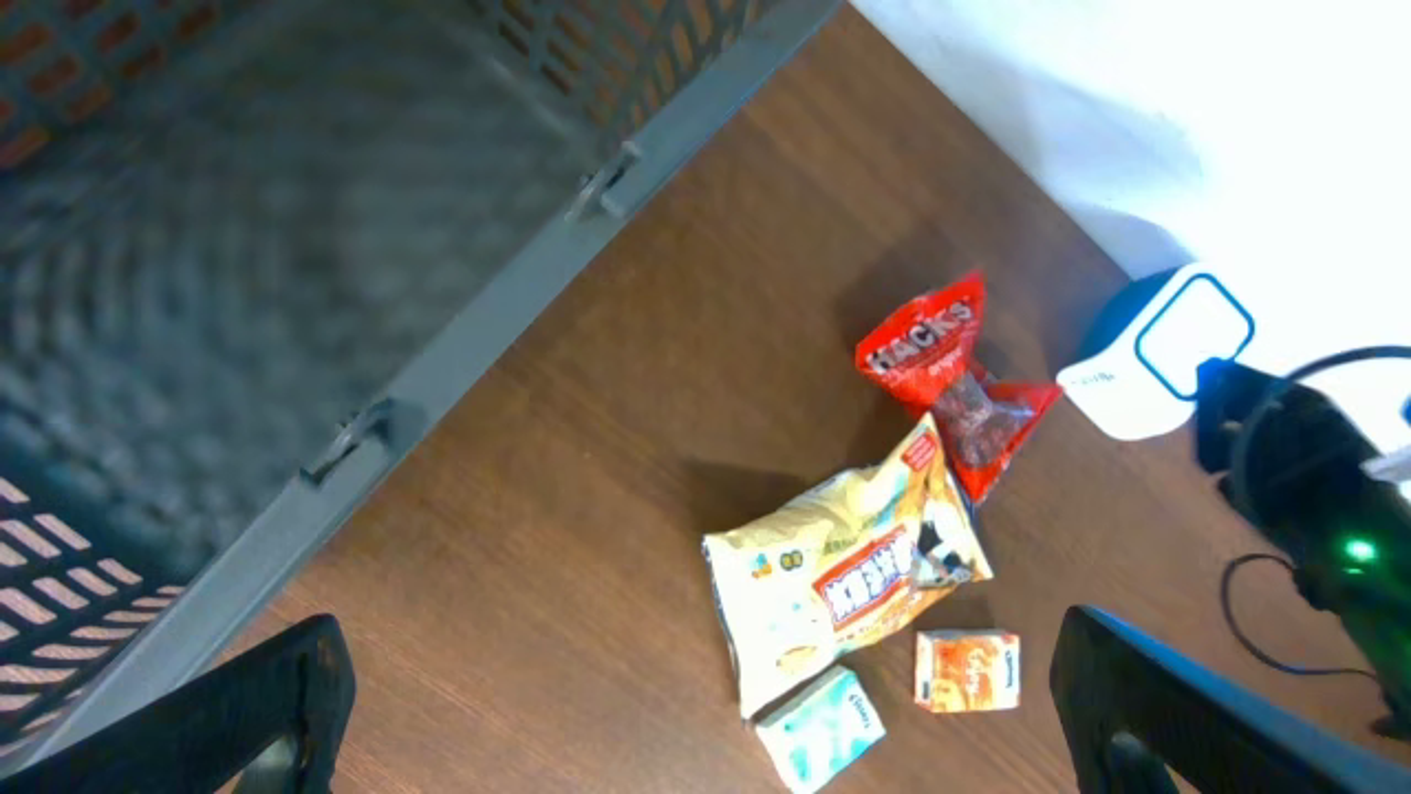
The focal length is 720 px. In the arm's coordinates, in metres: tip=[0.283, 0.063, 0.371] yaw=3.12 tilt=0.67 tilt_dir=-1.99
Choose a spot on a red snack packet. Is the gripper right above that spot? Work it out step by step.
Red snack packet: pixel (913, 353)
Spot straight below the gripper: (525, 540)
Error right in the picture ~ 0.259 m
Error up in the picture ~ 0.133 m
Picture right, in the arm's axes = (cos(yaw), sin(yaw)) = (cos(3.12), sin(3.12)) = (-1.000, 0.022)
Picture up, in the arm's axes = (-sin(yaw), cos(yaw)) = (-0.022, -1.000)
Move = error right * picture right + error up * picture up = 0.259 * (-1.000, 0.022) + 0.133 * (-0.022, -1.000) = (-0.262, -0.127) m
Goal = tip + move = (0.283, 0.063) + (-0.262, -0.127) = (0.021, -0.064) m
Distance to move = sqrt((-0.262)**2 + (-0.127)**2) = 0.291 m
Lined up (within 0.02 m)? 0.291 >= 0.02, so no
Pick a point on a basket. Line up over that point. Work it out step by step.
Basket: pixel (320, 179)
Spot straight below the gripper: (525, 540)
Error right in the picture ~ -0.133 m
Error up in the picture ~ 0.212 m
Picture right, in the arm's axes = (cos(yaw), sin(yaw)) = (cos(3.12), sin(3.12)) = (-1.000, 0.022)
Picture up, in the arm's axes = (-sin(yaw), cos(yaw)) = (-0.022, -1.000)
Move = error right * picture right + error up * picture up = -0.133 * (-1.000, 0.022) + 0.212 * (-0.022, -1.000) = (0.128, -0.215) m
Goal = tip + move = (0.283, 0.063) + (0.128, -0.215) = (0.411, -0.152) m
Distance to move = sqrt(0.128**2 + (-0.215)**2) = 0.250 m
Lined up already (within 0.02 m)? 0.250 >= 0.02, so no
